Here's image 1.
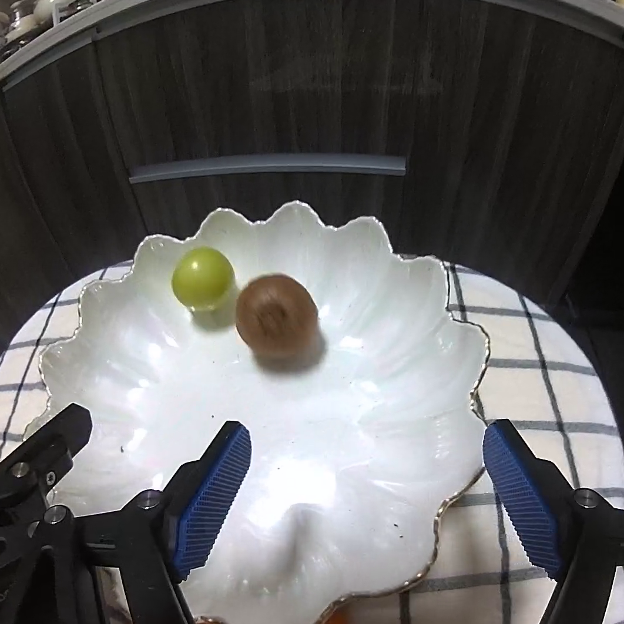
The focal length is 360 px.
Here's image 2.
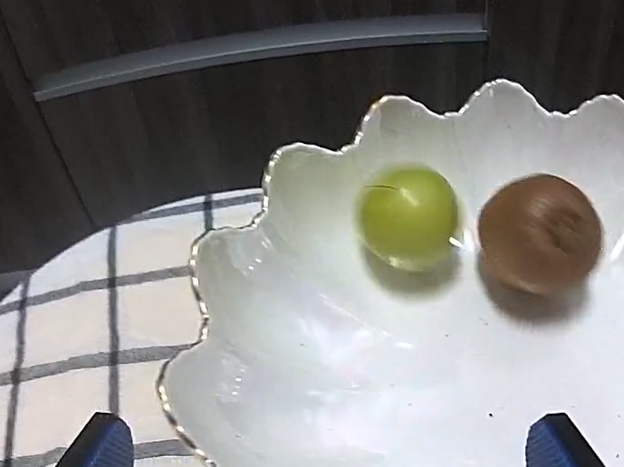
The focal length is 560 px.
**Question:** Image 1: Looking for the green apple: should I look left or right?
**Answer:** Left.

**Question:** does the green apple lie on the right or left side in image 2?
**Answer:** Right.

